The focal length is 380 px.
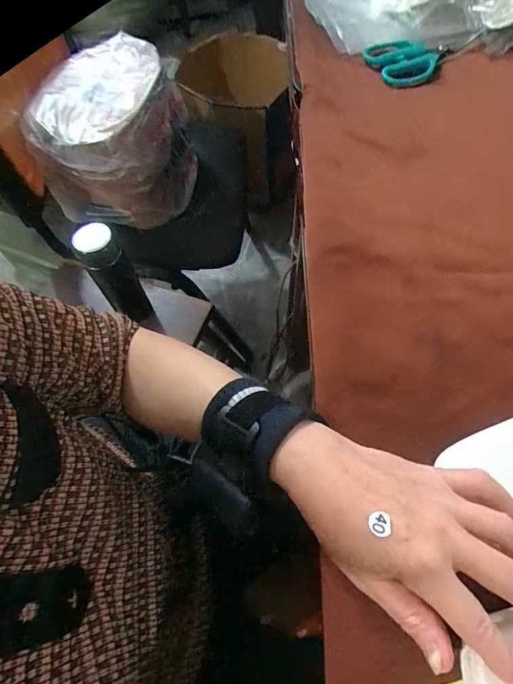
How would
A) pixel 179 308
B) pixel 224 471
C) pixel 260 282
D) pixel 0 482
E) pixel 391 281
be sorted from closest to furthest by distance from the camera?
pixel 0 482, pixel 224 471, pixel 391 281, pixel 179 308, pixel 260 282

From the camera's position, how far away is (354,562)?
0.707 ft

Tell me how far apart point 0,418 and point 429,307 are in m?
0.318

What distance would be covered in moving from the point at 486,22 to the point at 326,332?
50.8 cm

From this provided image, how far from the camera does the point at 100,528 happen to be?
27.2 cm

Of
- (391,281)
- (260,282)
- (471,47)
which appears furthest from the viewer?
(260,282)

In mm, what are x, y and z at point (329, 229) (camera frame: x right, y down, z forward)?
(71, -110, 372)

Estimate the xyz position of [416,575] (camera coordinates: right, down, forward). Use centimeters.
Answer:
(8.4, 12.2, 19.9)

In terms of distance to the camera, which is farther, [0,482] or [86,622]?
[86,622]

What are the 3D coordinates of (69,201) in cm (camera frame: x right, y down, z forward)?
(-41.3, -30.9, 84.1)

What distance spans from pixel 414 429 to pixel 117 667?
25.1cm

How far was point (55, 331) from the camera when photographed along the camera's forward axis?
0.272 metres

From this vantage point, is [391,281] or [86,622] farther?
[391,281]

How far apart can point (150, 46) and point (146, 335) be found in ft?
2.392

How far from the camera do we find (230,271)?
1.340 metres

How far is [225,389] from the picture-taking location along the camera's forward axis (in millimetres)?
289

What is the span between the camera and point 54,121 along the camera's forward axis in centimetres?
71.6

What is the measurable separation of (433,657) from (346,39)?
697 millimetres

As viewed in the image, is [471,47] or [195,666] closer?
[195,666]

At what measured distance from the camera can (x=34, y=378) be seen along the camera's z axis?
0.256m

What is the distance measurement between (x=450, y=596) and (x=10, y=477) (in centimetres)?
24.8

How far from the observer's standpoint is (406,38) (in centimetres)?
49.0

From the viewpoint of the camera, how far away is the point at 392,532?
0.208 meters
